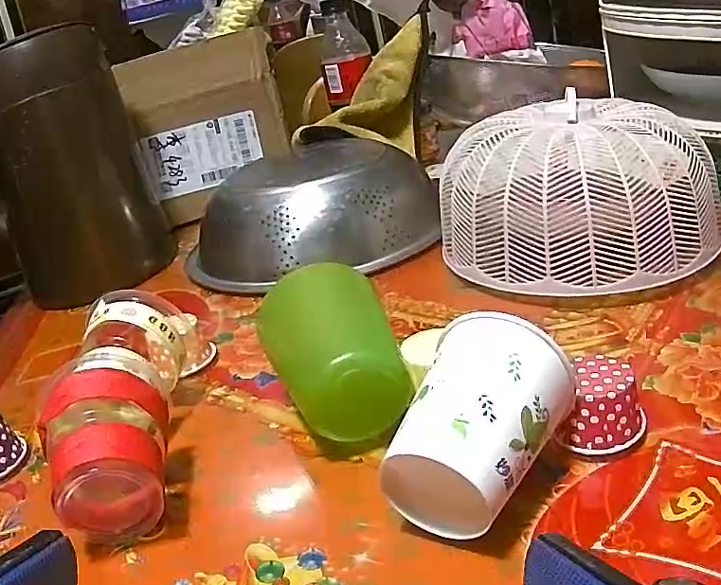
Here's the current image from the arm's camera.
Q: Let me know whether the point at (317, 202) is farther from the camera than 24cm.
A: Yes
